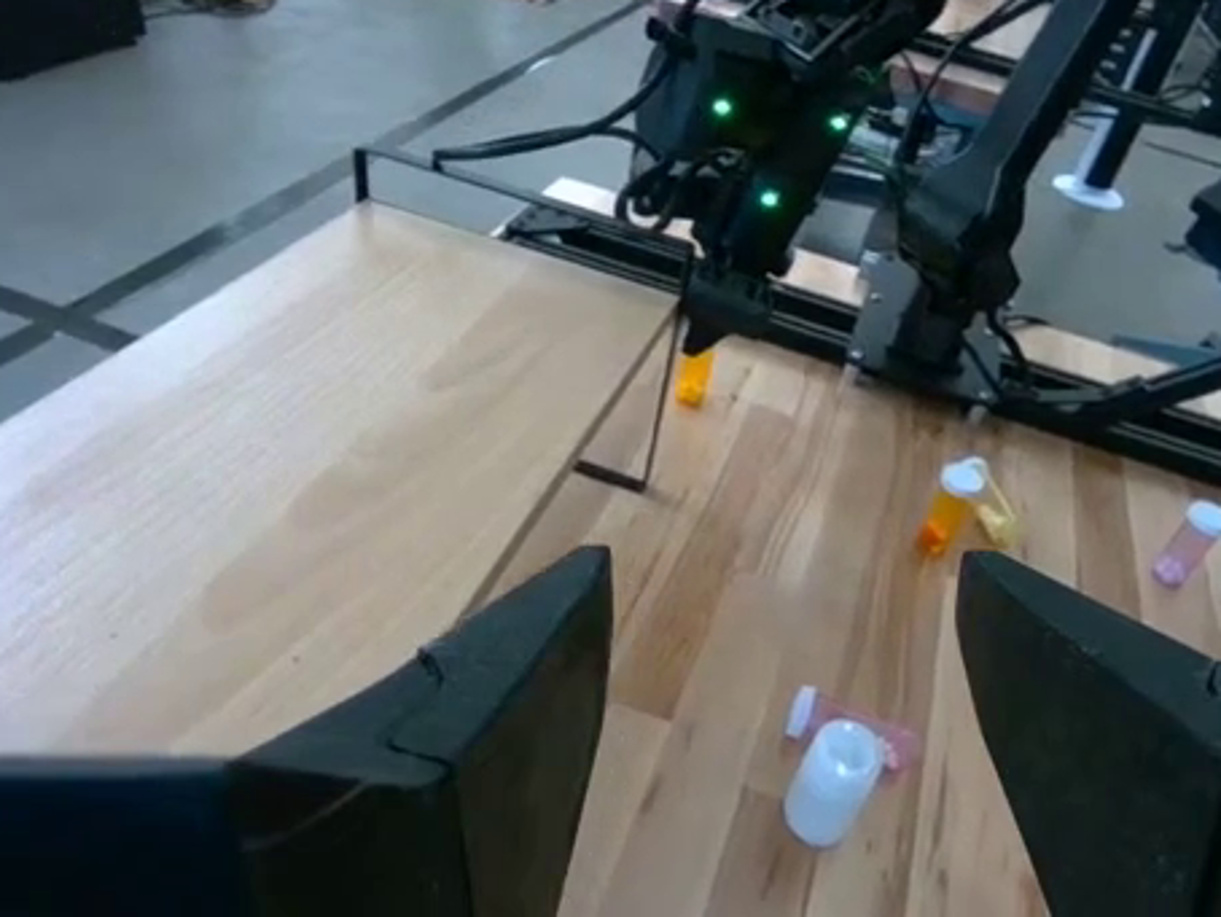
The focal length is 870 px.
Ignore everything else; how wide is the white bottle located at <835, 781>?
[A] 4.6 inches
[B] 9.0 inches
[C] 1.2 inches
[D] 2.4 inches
C

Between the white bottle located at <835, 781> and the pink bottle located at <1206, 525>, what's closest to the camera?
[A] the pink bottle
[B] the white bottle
B

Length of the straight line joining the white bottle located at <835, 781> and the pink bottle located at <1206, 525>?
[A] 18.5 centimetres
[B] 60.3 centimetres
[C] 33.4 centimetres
C

